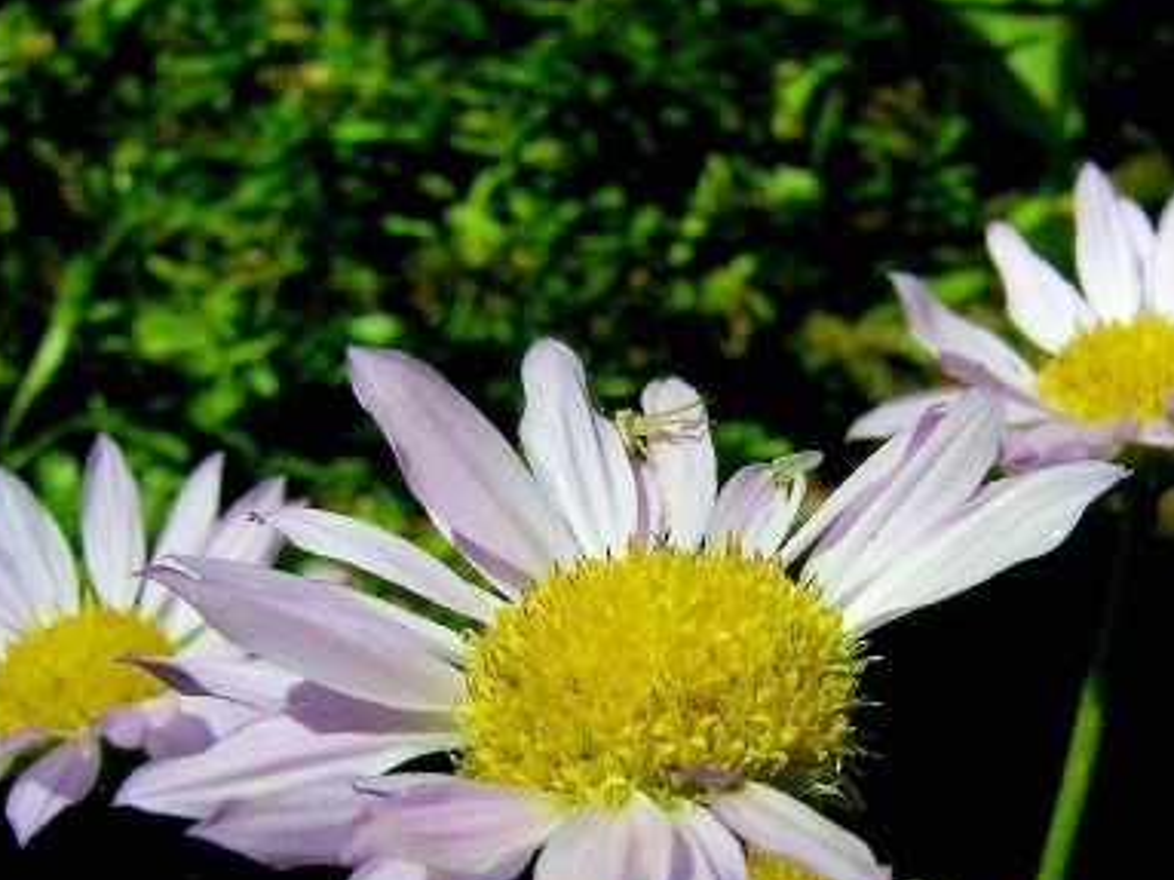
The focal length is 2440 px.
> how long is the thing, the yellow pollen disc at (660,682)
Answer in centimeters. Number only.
1.5
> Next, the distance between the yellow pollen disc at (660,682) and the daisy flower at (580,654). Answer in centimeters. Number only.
0.4
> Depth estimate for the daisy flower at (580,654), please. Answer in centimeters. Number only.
9.6
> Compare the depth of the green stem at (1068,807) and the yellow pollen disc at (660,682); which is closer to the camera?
yellow pollen disc
